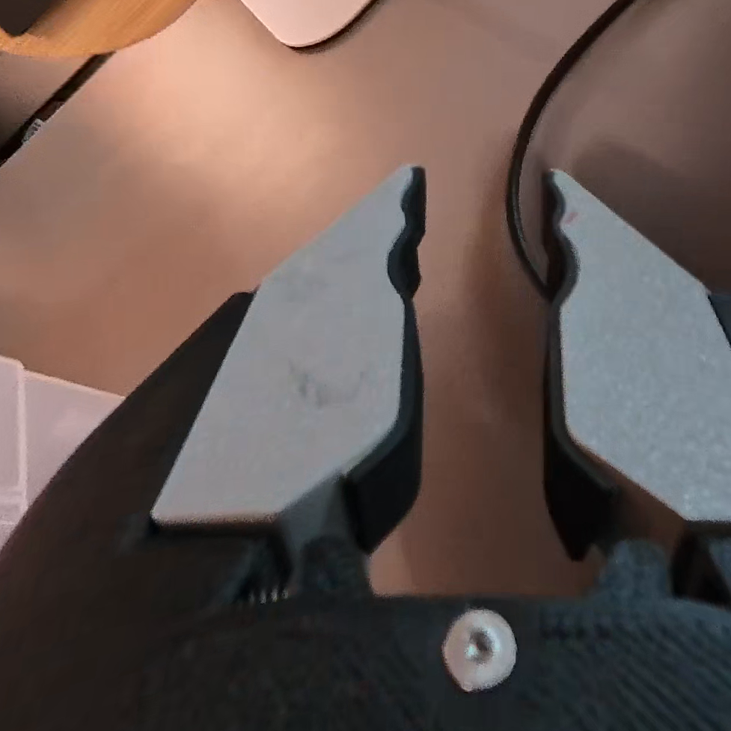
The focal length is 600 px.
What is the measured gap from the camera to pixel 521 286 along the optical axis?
16.8cm

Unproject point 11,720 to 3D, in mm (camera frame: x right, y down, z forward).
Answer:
(-27, 27, 63)

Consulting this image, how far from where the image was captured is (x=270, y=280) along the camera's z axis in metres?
0.101

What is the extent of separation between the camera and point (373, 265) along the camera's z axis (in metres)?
0.100

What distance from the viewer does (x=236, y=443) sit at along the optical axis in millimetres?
79

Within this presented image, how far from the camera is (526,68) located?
0.590ft

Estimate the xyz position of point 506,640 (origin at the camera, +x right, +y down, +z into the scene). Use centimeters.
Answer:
(1.3, 2.3, 5.6)

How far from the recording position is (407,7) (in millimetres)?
217

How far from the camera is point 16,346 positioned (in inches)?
12.23

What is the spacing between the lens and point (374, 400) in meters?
0.081

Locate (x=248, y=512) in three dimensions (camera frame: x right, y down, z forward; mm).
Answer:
(-11, 14, 73)

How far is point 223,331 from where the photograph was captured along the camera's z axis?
0.307 feet
